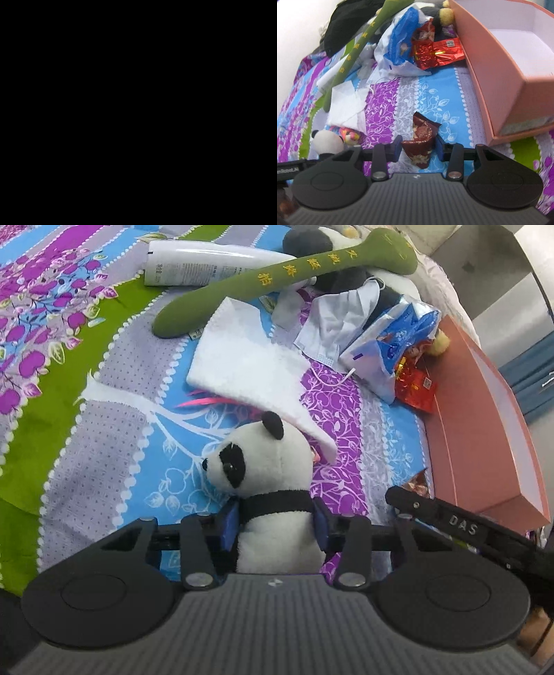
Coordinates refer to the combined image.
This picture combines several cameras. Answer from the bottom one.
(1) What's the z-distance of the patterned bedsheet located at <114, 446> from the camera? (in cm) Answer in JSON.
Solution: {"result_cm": 14.9}
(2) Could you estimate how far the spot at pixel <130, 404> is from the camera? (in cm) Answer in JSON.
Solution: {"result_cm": 16.3}
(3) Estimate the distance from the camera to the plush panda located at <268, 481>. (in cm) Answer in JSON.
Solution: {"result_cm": 12.8}
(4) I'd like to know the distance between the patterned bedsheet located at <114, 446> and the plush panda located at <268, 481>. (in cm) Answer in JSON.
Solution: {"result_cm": 10.7}
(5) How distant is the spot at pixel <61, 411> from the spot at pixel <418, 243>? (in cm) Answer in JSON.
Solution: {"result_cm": 216.7}
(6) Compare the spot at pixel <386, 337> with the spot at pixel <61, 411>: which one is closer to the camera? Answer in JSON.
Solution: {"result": "spot at pixel <61, 411>"}
